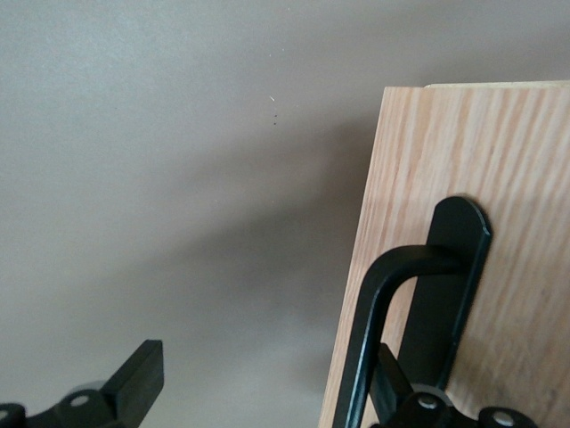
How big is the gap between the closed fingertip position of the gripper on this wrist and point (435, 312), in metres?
0.08

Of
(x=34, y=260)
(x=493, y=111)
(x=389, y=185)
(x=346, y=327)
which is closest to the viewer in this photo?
(x=493, y=111)

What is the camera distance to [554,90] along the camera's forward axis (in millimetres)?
110

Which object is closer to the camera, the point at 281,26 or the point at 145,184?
the point at 281,26

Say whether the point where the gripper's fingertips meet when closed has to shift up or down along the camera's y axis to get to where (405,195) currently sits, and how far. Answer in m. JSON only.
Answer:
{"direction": "up", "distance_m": 0.064}

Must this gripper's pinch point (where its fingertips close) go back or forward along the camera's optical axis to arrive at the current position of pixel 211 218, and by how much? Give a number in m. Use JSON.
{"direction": "forward", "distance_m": 0.192}

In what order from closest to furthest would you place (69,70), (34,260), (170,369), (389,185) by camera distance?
(389,185) < (69,70) < (34,260) < (170,369)

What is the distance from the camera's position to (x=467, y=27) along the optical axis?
343mm

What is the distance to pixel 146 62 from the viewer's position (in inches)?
11.60

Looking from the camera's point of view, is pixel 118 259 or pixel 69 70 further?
pixel 118 259

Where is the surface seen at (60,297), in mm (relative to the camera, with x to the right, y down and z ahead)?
(-231, 80, 349)

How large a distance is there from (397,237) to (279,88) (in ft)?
0.68

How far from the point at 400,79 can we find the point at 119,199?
0.985 feet

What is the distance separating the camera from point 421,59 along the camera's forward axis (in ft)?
1.13

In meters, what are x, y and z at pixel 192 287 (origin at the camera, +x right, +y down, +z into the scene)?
(-0.104, 0.075, 0.378)

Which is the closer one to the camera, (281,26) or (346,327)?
(346,327)

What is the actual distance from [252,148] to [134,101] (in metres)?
0.11

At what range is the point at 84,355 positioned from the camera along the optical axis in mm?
378

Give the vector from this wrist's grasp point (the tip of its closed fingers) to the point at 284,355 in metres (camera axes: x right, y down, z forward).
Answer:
(0.008, 0.121, 0.275)

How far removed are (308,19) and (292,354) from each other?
0.38 metres

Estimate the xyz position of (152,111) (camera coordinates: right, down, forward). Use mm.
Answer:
(-121, -96, 309)

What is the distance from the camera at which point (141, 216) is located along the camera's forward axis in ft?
1.11

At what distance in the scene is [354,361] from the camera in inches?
5.49

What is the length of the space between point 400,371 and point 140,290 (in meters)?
0.32

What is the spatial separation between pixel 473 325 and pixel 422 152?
0.08 metres

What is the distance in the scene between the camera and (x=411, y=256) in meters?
0.13

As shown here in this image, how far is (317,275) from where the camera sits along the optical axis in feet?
1.34
